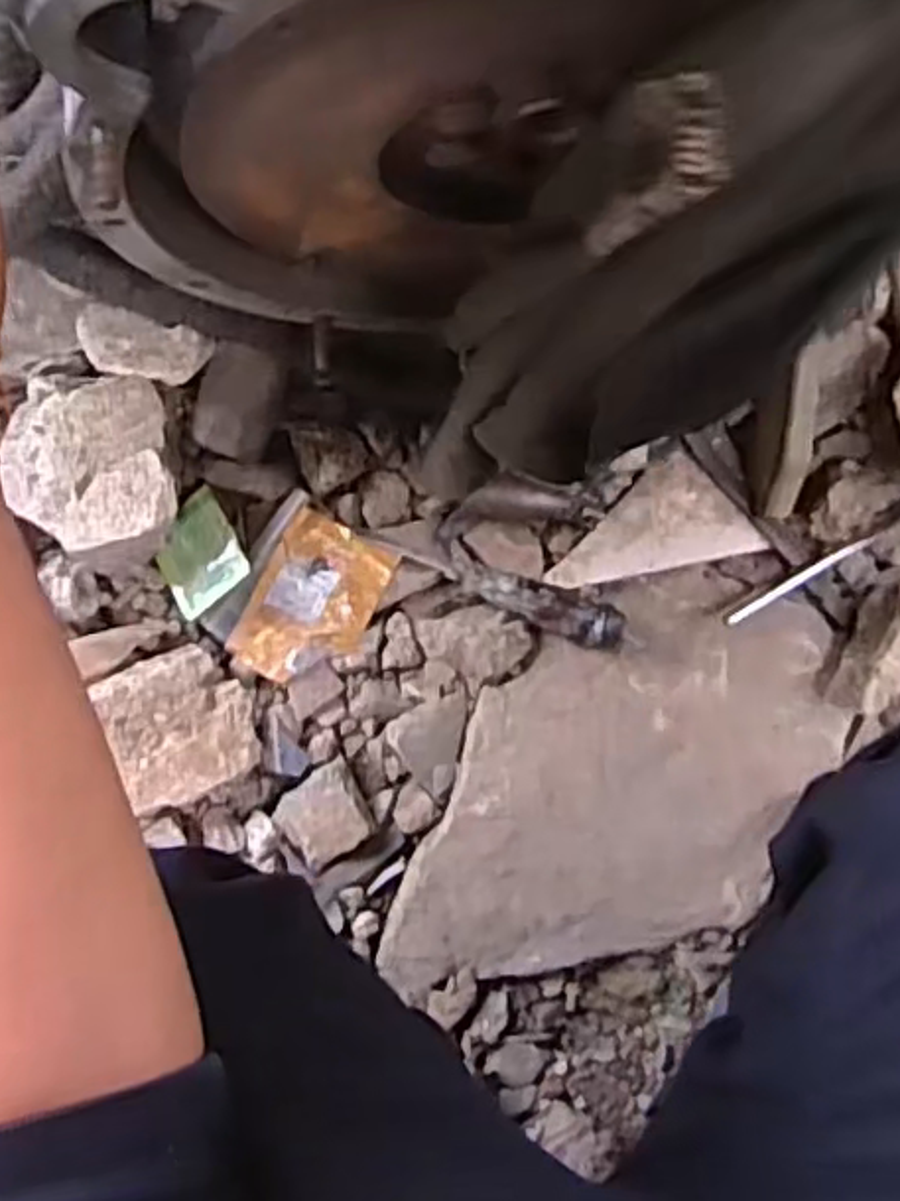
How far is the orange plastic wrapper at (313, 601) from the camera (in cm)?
68.3
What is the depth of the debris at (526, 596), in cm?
67.4
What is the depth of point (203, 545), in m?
0.66
